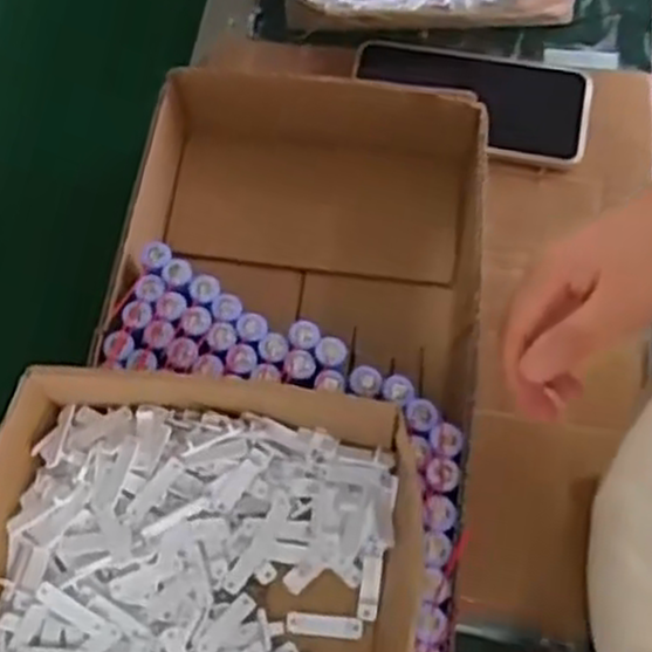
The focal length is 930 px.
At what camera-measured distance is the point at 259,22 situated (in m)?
0.71

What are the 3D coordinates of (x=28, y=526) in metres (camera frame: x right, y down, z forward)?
(-0.151, 0.100, 0.465)

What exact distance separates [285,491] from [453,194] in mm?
266

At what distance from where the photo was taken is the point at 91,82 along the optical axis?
1.29m

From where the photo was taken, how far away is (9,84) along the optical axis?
1.25 metres

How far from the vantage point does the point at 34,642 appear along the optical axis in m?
0.46

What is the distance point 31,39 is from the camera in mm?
1208

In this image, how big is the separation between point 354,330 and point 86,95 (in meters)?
0.85

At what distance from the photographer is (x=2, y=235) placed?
4.403 feet

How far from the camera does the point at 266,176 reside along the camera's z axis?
64.3 cm

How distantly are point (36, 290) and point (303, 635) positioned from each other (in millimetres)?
1028

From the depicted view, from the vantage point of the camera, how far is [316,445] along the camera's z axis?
19.24 inches

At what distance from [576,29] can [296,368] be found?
347 millimetres

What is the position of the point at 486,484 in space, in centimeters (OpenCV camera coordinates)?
(9.6, 9.4, 59.1)

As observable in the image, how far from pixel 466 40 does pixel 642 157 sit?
159 millimetres

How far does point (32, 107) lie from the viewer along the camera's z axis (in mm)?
1285

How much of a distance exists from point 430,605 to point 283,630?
74 mm

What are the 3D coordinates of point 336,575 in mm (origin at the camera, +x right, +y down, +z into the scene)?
(3, 124, 482)
